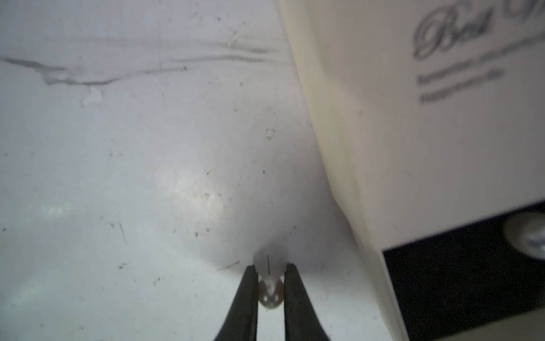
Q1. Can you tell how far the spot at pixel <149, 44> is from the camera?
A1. It's about 7.6 cm away.

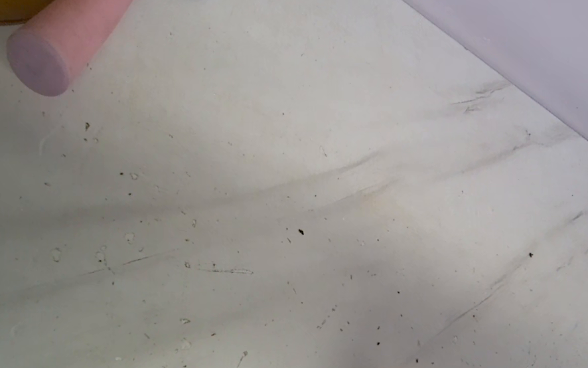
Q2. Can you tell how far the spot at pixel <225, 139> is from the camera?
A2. It's about 26.4 cm away.

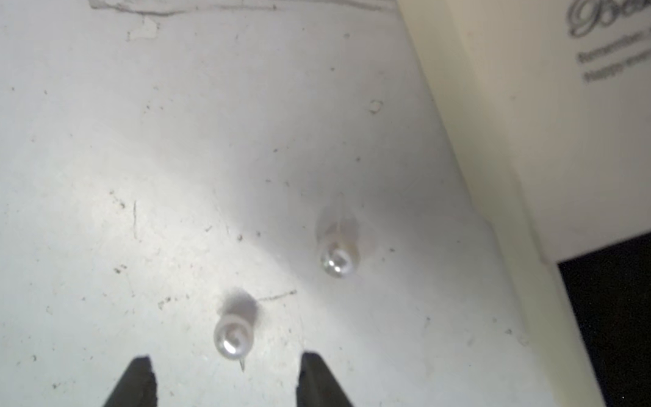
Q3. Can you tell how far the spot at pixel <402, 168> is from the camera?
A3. It's about 13.8 cm away.

